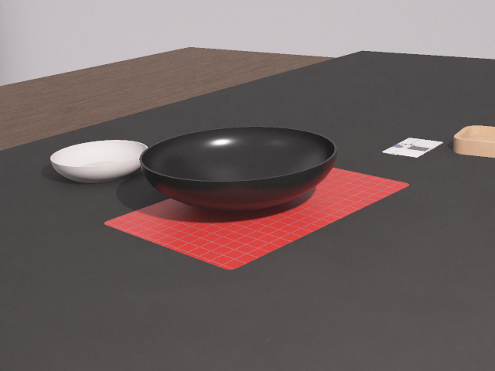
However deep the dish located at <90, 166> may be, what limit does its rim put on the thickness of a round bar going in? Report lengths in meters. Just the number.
0.13
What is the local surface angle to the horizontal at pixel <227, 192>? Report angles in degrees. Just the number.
71
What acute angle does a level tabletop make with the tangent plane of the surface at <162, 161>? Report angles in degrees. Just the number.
55
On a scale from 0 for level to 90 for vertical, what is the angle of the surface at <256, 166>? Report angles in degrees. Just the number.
29
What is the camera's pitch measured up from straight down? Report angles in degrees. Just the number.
72
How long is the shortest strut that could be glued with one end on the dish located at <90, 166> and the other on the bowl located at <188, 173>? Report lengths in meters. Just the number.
0.06
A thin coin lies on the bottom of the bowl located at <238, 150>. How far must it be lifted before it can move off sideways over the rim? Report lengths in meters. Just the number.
0.06
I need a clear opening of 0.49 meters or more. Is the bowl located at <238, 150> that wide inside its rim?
no
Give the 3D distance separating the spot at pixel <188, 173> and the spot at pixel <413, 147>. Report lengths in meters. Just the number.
0.34
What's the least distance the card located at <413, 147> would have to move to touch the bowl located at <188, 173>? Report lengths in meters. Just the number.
0.15
